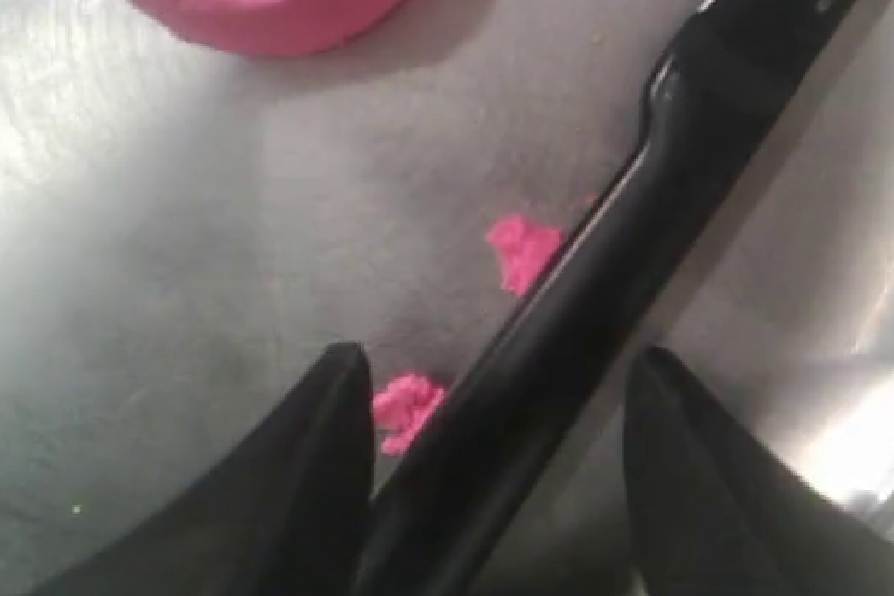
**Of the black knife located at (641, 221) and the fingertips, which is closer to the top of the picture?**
The black knife located at (641, 221)

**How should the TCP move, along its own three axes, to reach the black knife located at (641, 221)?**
Right by 1.9 cm / up by 3.1 cm / forward by 1.6 cm

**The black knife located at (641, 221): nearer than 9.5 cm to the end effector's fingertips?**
Yep

